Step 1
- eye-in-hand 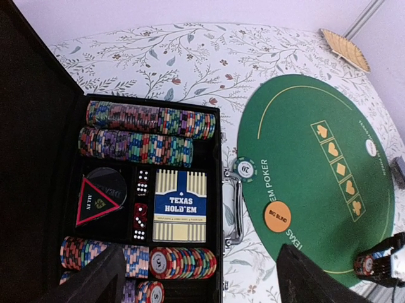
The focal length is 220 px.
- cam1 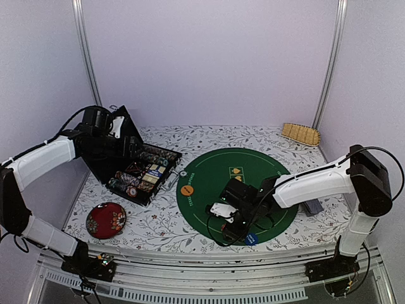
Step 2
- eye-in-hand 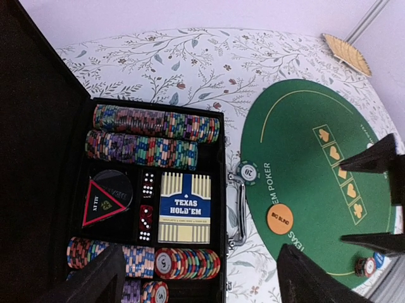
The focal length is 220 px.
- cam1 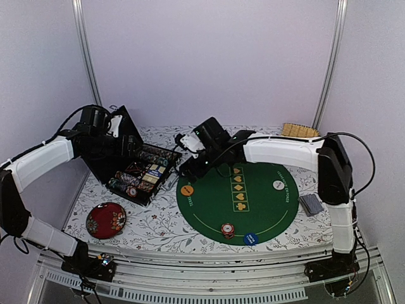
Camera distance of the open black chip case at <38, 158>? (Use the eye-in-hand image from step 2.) approximately 19.3 cm
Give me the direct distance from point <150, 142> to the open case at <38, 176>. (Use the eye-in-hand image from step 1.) approximately 14.4 cm
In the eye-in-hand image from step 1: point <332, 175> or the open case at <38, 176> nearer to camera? the open case at <38, 176>
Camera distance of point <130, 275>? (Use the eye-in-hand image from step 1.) approximately 20.4 cm
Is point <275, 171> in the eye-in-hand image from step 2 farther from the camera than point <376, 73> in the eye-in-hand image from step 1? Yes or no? no
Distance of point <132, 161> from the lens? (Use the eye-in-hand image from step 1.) approximately 27.0 cm
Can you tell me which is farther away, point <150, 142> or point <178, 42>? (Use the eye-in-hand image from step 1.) point <178, 42>
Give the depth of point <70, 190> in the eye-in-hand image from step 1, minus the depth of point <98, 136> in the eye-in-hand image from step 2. -3.4 cm
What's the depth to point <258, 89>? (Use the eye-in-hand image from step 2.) approximately 42.0 cm
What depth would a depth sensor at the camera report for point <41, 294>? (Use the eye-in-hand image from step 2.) approximately 15.5 cm
